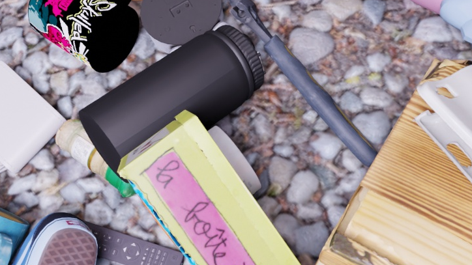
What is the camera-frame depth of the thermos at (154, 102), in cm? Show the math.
Opposite edges: (95, 148), (255, 48)
True span across the view ≈ 19.4 cm
Span in the image = sqrt((255 - 95)^2 + (148 - 48)^2) = 189 px
Focal length ≈ 600 px
Depth = focal length * true span / span in the image = 600 * 19.4 / 189 = 61.6 cm
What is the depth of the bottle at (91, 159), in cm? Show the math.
Opposite edges: (64, 122), (124, 197)
True span across the view ≈ 10.6 cm
Span in the image = sqrt((124 - 64)^2 + (197 - 122)^2) = 96 px
Depth = focal length * true span / span in the image = 600 * 10.6 / 96 = 66.2 cm
